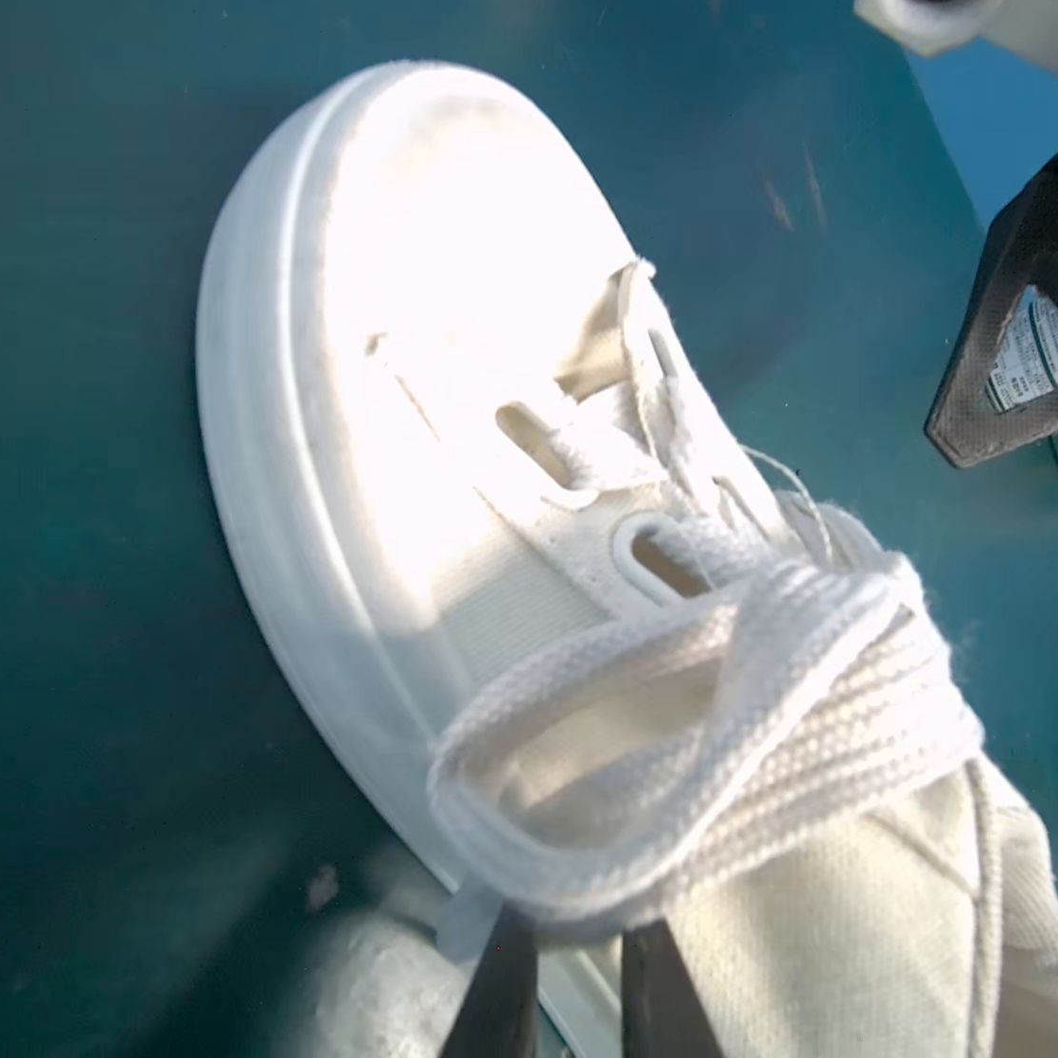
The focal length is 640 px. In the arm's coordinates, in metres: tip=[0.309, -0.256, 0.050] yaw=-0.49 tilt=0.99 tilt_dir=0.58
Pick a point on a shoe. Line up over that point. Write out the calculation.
Shoe: pixel (614, 661)
Spot straight below the gripper: (457, 878)
Gap right in the picture ≈ -0.010 m (measured in the arm's xy plane; from this camera angle, the point appears right of the landing spot)
Gap up in the picture ≈ 0.029 m
Picture right, in the arm's axes = (cos(yaw), sin(yaw)) = (cos(-0.49), sin(-0.49)) = (0.882, -0.471)
Picture up, in the arm's axes = (-sin(yaw), cos(yaw)) = (0.471, 0.882)
Move = gap right × picture right + gap up × picture up = -0.010 × (0.882, -0.471) + 0.029 × (0.471, 0.882) = (0.005, 0.030) m
Goal = tip + move = (0.309, -0.256) + (0.005, 0.030) = (0.314, -0.226) m
Distance to move = √(0.005² + 0.030²) = 0.030 m
Lined up before moving (within 0.02 m)? 0.030 ≥ 0.02, so no
